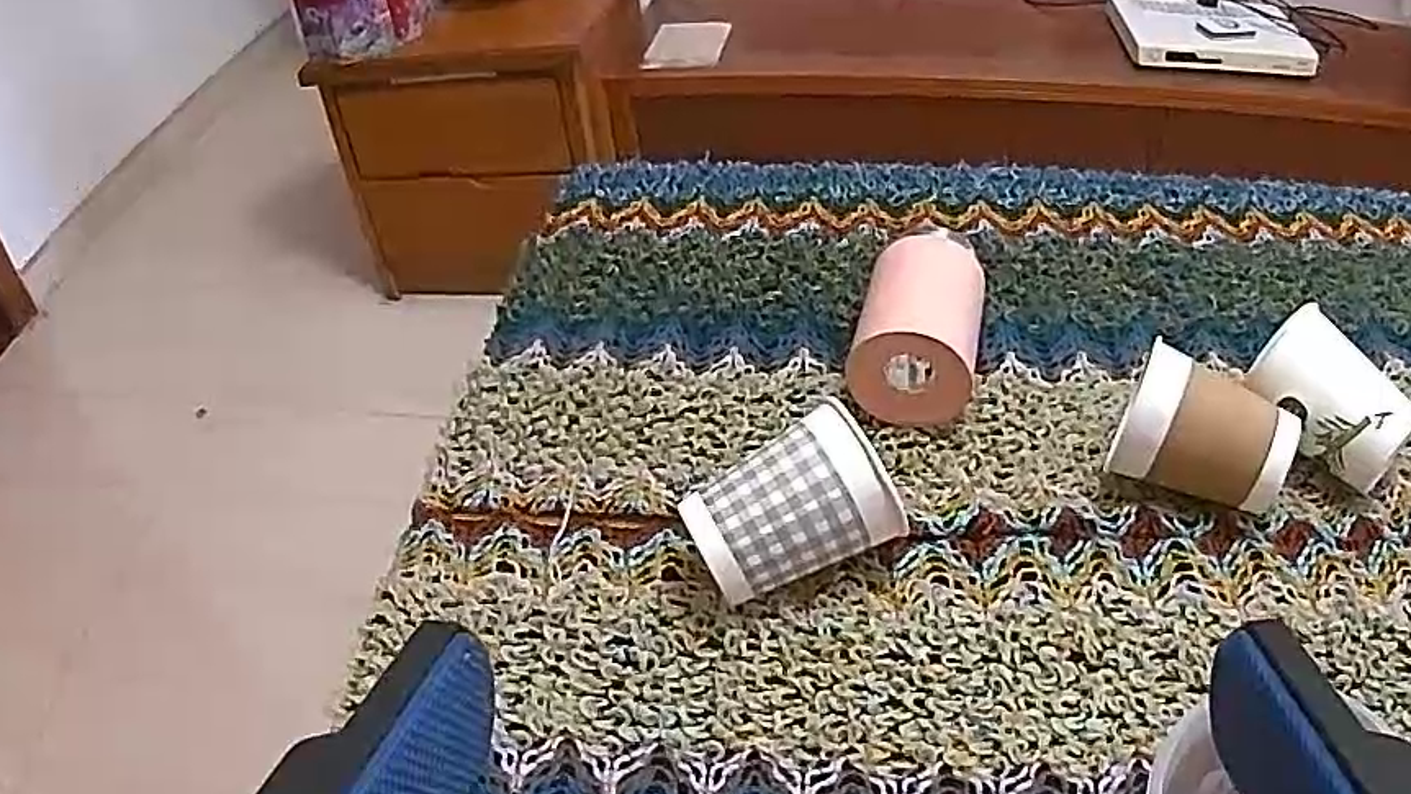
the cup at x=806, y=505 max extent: 3.3 in
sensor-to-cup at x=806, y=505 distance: 16.4 in
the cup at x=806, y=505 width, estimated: 2.2 in
